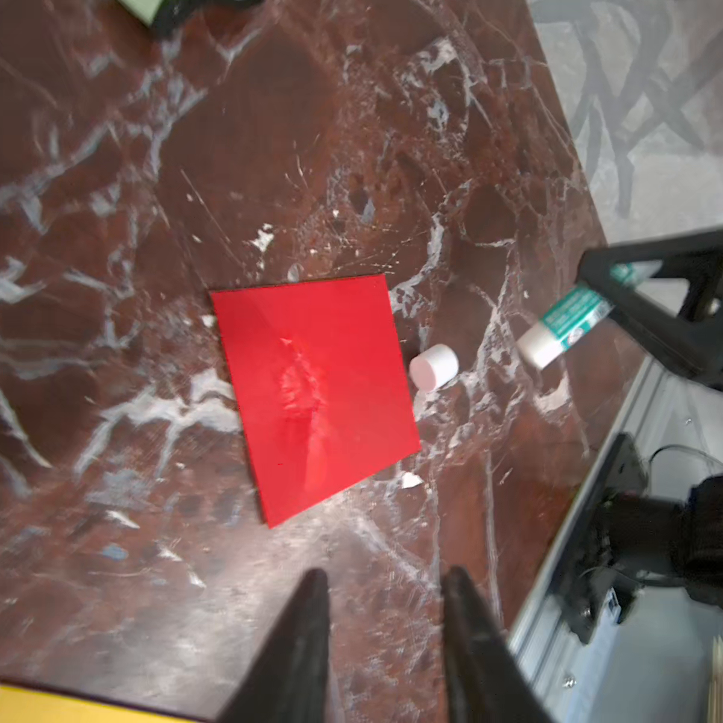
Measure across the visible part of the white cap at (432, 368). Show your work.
True span ≈ 3.2 cm
Edges: (413, 381), (455, 354)
Span in the image = √((455 - 413)² + (381 - 354)²) = 50 px
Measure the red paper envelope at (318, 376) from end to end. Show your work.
True span ≈ 11.0 cm
Edges: (297, 284), (344, 489)
Span in the image = √((344 - 297)² + (489 - 284)²) = 210 px
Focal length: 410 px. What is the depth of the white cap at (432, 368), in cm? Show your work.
Distance = focal length × true span / span in the image = 410 × 3.2 / 50 = 26.2 cm
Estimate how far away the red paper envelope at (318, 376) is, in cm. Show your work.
Distance = focal length × true span / span in the image = 410 × 11.0 / 210 = 21.5 cm
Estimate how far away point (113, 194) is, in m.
0.17
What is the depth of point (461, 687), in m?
0.07
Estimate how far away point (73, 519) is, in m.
0.15
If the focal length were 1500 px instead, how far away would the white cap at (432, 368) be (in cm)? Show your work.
Distance = focal length × true span / span in the image = 1500 × 3.2 / 50 = 96.0 cm
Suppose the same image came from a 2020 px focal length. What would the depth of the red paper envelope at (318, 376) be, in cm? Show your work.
Distance = focal length × true span / span in the image = 2020 × 11.0 / 210 = 105.8 cm
